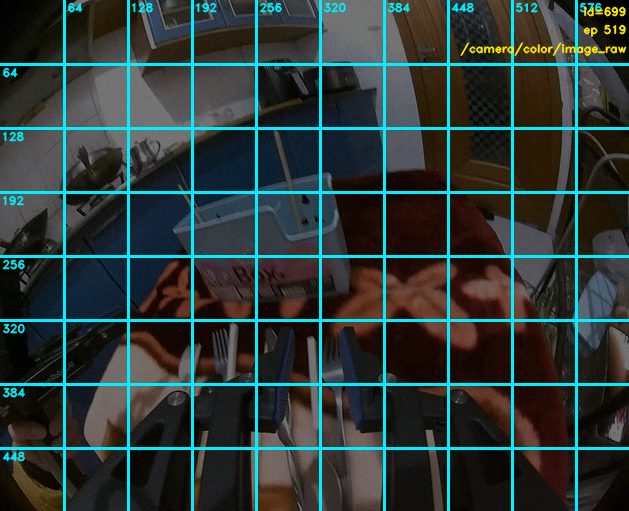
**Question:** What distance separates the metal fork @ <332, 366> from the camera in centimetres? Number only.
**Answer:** 19.3

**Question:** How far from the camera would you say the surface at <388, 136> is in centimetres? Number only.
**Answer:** 134.1

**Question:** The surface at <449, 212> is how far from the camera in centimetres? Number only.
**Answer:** 30.3

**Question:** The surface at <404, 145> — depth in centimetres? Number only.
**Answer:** 131.4

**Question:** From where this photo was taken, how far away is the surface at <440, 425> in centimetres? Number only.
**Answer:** 6.2

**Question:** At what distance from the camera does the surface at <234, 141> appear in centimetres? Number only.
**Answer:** 74.1

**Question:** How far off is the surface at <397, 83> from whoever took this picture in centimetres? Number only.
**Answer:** 103.3

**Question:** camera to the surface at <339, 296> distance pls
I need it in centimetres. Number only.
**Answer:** 25.9

